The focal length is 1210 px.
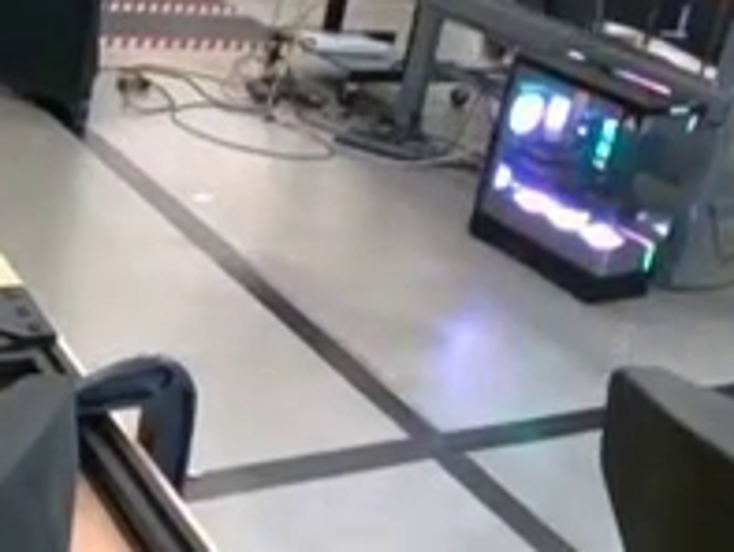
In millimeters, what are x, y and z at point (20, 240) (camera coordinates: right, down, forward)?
(-808, -83, 2735)

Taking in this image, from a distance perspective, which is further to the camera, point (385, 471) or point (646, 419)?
point (385, 471)

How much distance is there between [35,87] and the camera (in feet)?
11.338

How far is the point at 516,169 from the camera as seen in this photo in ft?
10.858

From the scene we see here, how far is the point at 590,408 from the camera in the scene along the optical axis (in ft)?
8.504

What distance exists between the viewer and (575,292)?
3.142 m

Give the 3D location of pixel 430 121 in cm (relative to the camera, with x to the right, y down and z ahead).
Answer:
(20.1, -52.8, 413.8)

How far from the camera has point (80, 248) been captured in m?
2.763

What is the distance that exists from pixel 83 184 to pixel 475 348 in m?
1.132

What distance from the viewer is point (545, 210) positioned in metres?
3.217

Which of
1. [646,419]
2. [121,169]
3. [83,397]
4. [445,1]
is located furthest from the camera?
[445,1]

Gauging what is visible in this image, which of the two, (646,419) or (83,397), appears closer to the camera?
(646,419)

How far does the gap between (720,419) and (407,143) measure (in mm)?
3791

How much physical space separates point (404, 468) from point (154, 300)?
0.715 meters

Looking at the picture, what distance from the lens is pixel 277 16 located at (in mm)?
4770

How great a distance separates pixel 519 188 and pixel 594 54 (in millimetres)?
397

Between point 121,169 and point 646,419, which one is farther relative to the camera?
point 121,169

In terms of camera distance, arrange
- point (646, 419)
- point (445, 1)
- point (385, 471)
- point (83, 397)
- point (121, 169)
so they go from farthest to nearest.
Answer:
point (445, 1) > point (121, 169) > point (385, 471) > point (83, 397) > point (646, 419)

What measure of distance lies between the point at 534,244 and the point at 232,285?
2.920 feet

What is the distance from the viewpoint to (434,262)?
3.138m

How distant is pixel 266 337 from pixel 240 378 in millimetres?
190

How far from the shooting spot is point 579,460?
2.390 metres

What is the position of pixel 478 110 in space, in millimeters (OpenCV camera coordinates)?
(375, -582, 4277)
